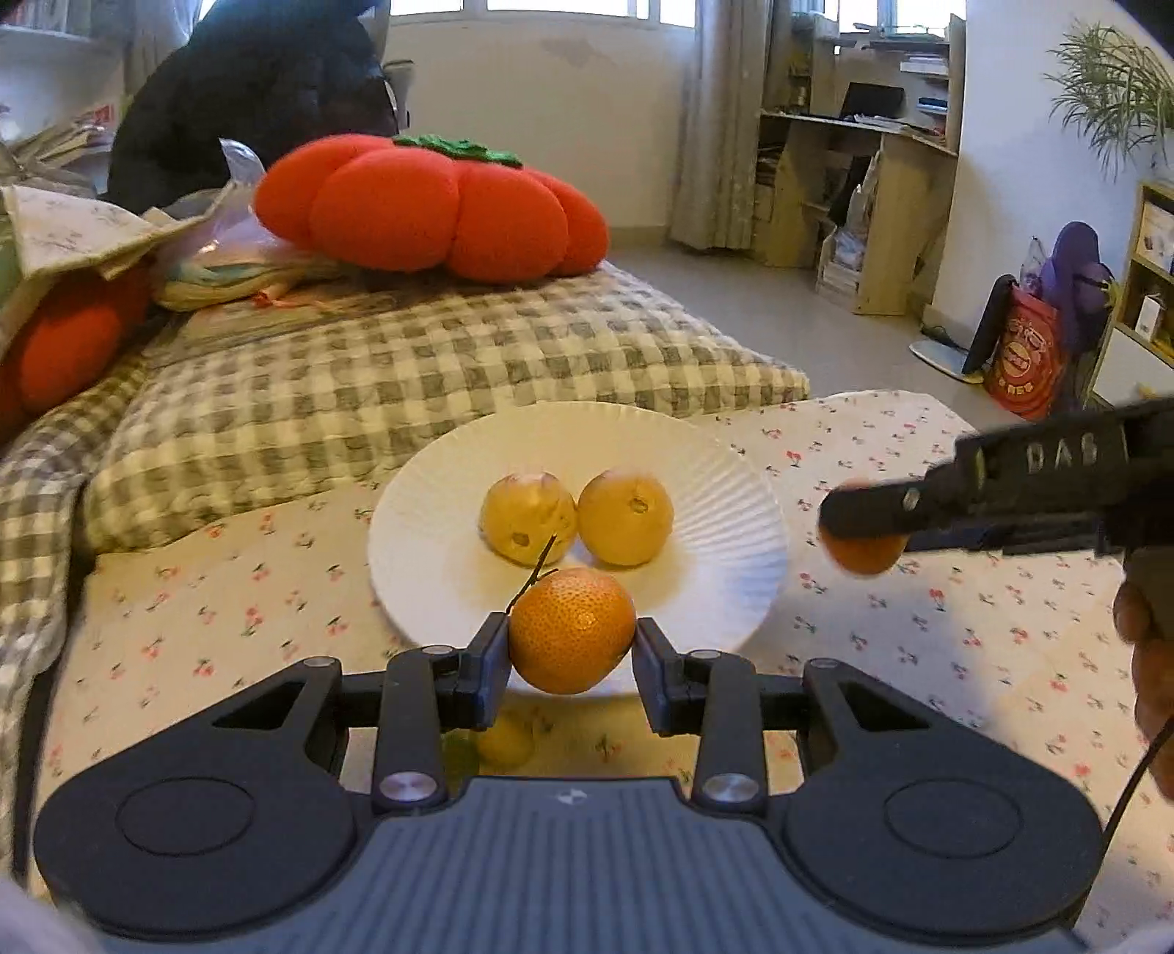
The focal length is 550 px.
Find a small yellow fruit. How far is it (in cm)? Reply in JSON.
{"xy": [527, 508], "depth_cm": 27.2}
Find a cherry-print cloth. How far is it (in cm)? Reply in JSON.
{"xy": [1009, 647], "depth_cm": 24.9}
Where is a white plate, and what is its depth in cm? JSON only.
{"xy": [711, 588], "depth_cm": 25.9}
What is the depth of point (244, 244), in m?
0.460
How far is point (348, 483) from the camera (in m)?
0.350
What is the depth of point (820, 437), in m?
0.418
